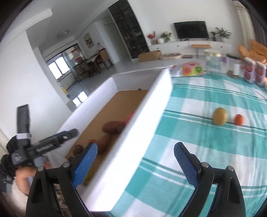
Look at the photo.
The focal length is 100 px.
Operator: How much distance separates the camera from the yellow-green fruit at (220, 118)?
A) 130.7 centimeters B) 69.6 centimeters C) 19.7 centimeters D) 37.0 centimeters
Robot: C) 19.7 centimeters
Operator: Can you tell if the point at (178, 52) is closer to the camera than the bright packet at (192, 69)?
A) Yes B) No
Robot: B) No
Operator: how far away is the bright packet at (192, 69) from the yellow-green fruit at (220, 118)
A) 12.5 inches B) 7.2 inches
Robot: A) 12.5 inches
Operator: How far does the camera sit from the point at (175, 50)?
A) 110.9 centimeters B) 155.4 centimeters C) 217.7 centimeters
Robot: C) 217.7 centimeters
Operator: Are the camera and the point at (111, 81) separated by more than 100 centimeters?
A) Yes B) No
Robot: B) No
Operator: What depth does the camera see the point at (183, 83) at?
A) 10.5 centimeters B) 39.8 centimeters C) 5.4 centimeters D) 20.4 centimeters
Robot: B) 39.8 centimeters
